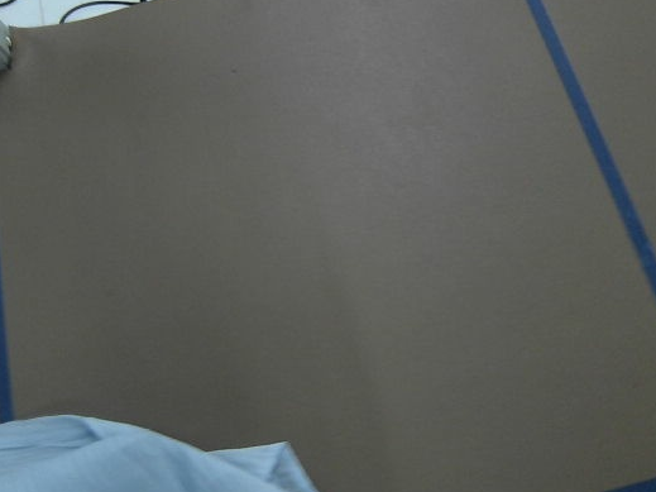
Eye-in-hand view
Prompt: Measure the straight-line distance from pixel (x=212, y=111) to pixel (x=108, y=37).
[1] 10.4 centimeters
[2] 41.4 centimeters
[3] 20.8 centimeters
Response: 1

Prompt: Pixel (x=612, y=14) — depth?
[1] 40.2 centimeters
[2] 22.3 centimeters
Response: 1

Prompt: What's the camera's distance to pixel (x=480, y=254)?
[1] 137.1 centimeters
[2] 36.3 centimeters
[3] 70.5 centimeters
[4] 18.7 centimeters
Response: 2

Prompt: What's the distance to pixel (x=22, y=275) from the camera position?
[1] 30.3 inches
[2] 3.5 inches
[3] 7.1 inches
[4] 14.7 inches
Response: 4

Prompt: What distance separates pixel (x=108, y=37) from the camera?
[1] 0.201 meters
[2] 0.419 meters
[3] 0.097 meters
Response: 2

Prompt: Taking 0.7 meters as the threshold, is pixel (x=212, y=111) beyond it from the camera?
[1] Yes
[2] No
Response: 2

